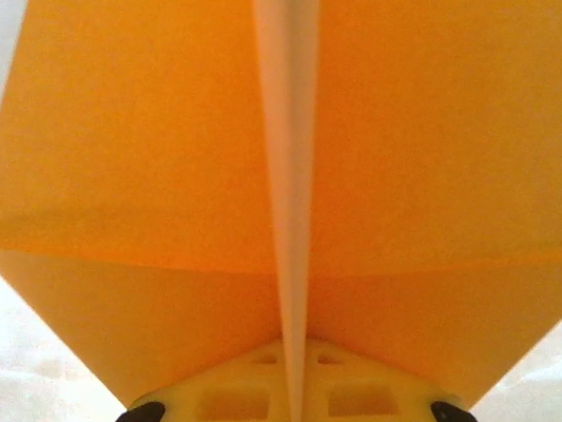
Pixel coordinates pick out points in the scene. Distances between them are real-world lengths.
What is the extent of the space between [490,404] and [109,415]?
0.353 feet

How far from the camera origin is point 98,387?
0.115 metres

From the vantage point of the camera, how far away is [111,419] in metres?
0.118

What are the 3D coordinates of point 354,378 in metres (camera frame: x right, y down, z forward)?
(0.013, 0.029, 0.072)

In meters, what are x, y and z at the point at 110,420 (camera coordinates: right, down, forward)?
(-0.048, 0.059, 0.119)

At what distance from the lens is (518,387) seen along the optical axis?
0.374 ft

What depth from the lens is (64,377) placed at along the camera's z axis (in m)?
0.114

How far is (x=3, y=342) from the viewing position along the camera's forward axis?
0.111 meters

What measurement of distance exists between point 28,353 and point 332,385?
0.286 ft

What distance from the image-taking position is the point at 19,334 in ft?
0.363

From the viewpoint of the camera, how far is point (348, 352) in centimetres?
8.1

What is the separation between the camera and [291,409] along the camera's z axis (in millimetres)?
62

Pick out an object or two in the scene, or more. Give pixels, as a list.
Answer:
- paper plane (146, 134)
